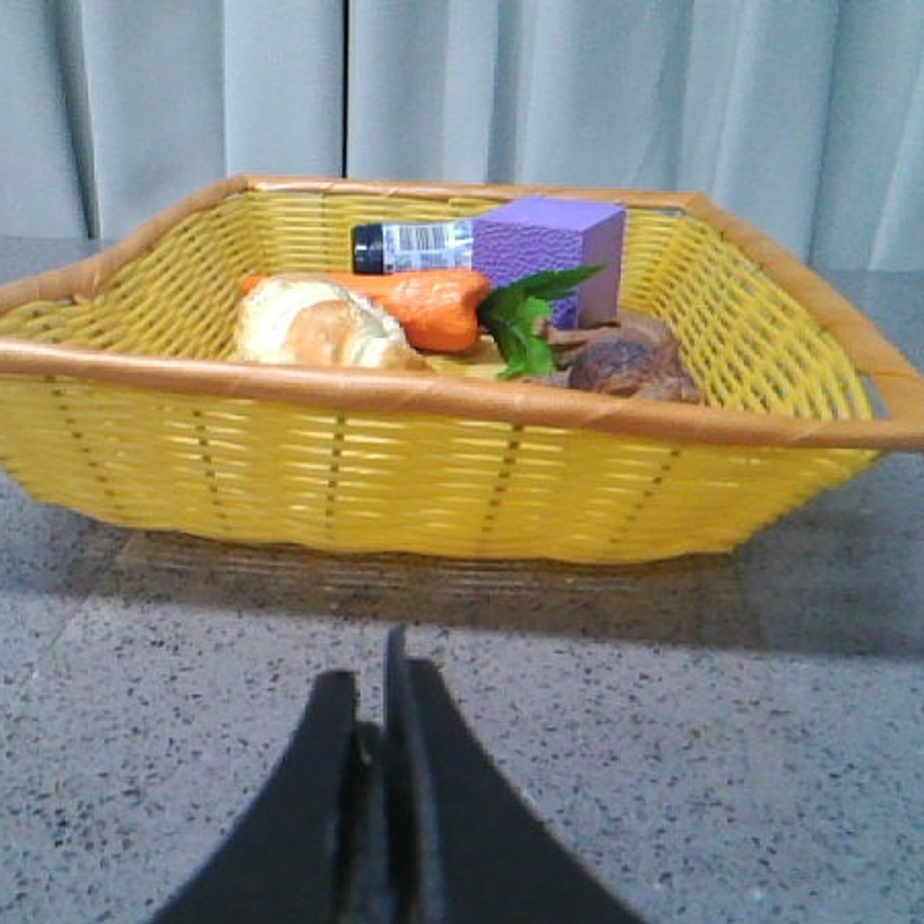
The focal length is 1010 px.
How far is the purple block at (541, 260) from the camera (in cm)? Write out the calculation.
Real span ≈ 7.8 cm
Edge pixels: (473, 255), (620, 267)
Apparent span = √((620 - 473)² + (267 - 255)²) = 147 px
Distance = focal length · real span / apparent span = 1010 · 7.8 / 147 = 53.6 cm
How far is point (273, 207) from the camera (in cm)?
60.1
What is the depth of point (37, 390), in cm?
26.6
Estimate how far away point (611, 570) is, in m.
0.33
